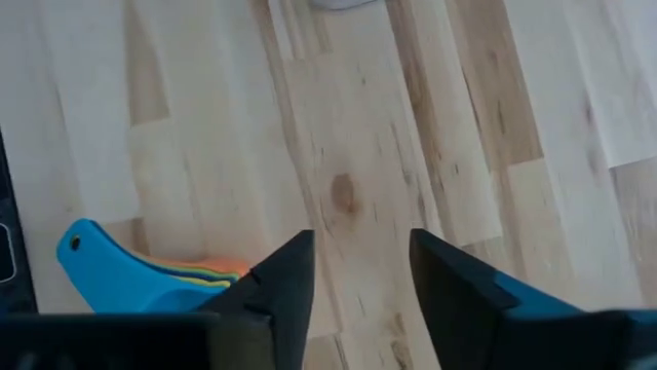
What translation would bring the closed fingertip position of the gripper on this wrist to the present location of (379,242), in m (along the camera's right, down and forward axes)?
(0.023, 0.024, 0.141)

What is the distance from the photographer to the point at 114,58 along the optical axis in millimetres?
260

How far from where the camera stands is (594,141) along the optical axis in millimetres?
248

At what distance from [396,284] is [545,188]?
133 millimetres

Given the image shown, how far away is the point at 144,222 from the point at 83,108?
0.10 m

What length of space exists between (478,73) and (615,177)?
128 millimetres

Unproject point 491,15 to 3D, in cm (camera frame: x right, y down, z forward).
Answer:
(12.0, -13.0, 25.3)

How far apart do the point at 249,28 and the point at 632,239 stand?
331mm

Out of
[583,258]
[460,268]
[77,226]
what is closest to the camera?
[460,268]

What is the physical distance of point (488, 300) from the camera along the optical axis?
63 millimetres

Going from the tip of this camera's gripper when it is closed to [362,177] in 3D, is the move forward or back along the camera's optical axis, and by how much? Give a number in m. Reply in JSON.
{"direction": "forward", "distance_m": 0.143}

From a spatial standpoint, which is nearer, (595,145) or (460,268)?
(460,268)

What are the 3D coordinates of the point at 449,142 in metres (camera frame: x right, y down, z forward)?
(0.086, -0.033, 0.251)

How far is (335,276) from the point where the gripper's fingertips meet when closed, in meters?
0.15

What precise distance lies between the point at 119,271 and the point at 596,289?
1.071 ft

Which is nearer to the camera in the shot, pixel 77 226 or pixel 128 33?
pixel 77 226

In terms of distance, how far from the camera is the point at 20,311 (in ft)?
0.83

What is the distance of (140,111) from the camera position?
25.8cm

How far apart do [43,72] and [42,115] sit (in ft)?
0.11

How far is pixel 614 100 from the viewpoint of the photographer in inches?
9.78

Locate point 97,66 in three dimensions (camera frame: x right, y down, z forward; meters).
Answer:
(-0.188, -0.095, 0.260)

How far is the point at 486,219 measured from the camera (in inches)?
9.80

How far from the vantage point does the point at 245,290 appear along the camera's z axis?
6.5cm

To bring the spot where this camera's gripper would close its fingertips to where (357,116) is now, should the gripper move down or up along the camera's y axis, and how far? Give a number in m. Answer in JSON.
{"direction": "up", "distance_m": 0.071}

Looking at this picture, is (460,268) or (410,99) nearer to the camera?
(460,268)

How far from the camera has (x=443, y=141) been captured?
251 millimetres

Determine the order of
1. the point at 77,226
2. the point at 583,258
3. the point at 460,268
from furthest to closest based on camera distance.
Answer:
1. the point at 583,258
2. the point at 77,226
3. the point at 460,268
